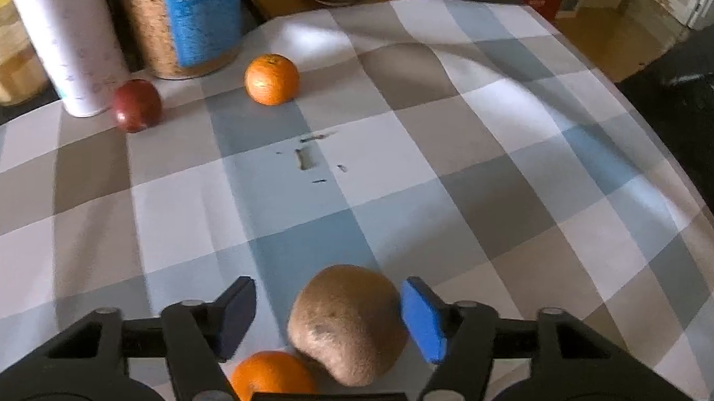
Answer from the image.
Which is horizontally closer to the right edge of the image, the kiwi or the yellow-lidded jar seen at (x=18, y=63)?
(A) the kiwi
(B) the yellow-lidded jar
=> (A)
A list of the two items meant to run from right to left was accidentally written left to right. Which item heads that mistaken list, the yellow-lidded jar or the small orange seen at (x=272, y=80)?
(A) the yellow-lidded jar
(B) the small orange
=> (A)
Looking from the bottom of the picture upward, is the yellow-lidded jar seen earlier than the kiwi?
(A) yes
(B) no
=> (B)
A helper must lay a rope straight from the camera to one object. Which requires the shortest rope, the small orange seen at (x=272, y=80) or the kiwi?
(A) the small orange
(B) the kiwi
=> (B)
